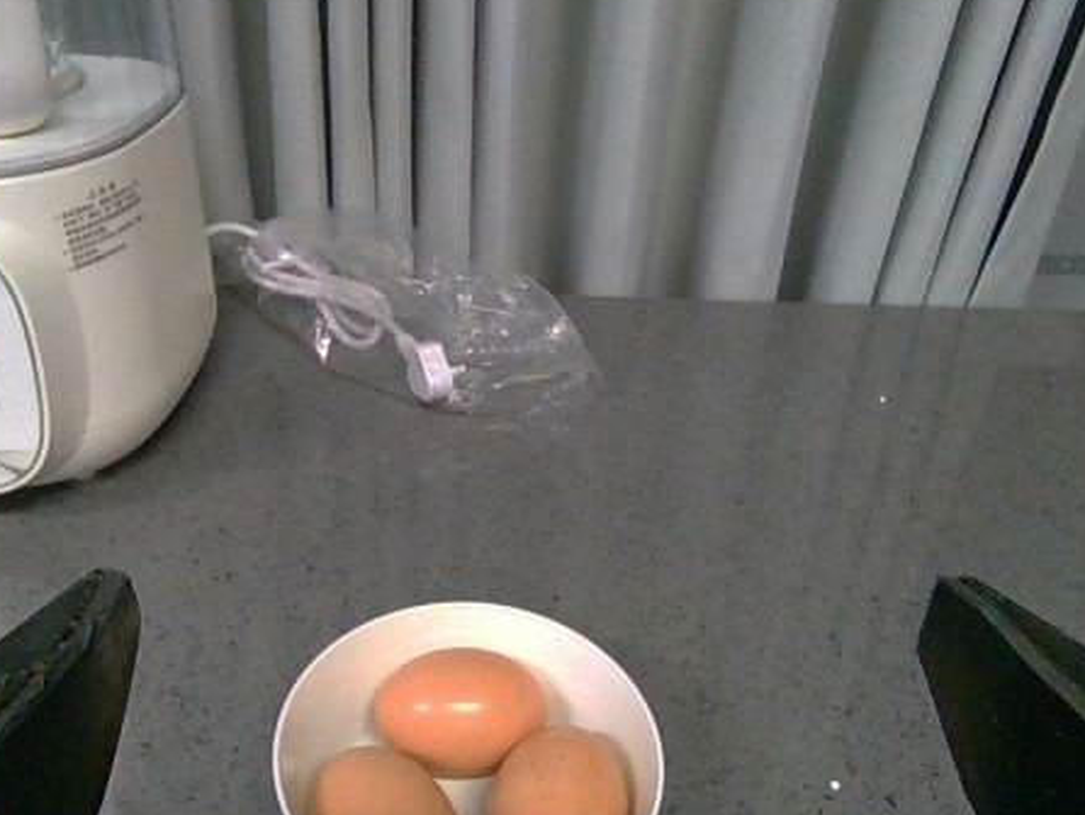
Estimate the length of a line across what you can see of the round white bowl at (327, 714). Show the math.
Physical span ≈ 11.6 cm
Edge pixels: (273, 778), (662, 778)
Apparent span = 662 − 273 = 389 px
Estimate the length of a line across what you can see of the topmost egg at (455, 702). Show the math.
Physical span ≈ 4.4 cm
Edge pixels: (414, 659), (504, 754)
Apparent span = √((504 − 414)² + (754 − 659)²) = 131 px
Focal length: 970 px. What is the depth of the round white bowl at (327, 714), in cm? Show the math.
Distance from the camera = focal length × physical span / apparent span = 970 × 11.6 / 389 = 28.9 cm
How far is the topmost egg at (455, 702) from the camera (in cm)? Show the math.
Distance from the camera = focal length × physical span / apparent span = 970 × 4.4 / 131 = 32.6 cm
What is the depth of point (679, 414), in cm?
54.6
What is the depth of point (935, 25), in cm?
57.6
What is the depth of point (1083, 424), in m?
0.541
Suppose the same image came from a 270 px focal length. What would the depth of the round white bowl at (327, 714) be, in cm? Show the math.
Distance from the camera = focal length × physical span / apparent span = 270 × 11.6 / 389 = 8.1 cm
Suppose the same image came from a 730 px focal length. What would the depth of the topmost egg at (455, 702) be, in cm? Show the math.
Distance from the camera = focal length × physical span / apparent span = 730 × 4.4 / 131 = 24.5 cm
